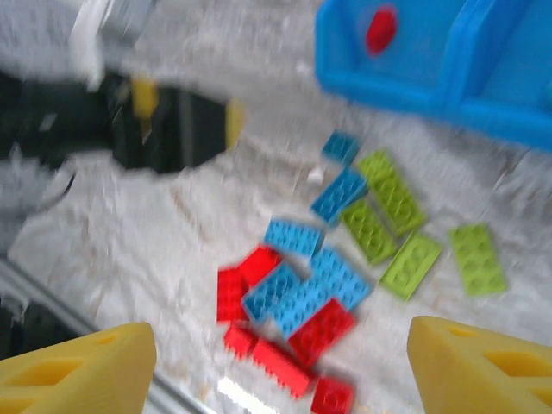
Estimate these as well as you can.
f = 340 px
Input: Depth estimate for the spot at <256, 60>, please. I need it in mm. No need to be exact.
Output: 533 millimeters
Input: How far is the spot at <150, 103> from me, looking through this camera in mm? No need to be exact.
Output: 222 millimeters
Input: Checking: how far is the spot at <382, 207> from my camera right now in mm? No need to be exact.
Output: 343 millimeters
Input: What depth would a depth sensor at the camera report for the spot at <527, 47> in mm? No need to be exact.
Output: 360 millimeters
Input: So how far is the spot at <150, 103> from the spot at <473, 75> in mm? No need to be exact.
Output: 284 millimeters
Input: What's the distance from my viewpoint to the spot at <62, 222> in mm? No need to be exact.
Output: 586 millimeters
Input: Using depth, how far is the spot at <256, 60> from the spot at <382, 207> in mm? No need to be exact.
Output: 332 millimeters
